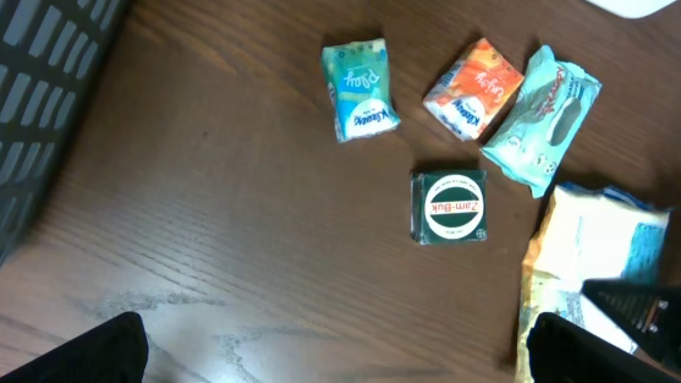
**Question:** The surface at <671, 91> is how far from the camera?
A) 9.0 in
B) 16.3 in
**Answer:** B)

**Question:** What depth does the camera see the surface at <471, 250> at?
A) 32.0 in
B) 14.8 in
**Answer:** B)

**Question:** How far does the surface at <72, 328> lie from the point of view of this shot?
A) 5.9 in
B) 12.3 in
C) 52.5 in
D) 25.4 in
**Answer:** B)

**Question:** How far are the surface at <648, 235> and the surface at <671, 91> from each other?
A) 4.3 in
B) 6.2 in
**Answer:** B)

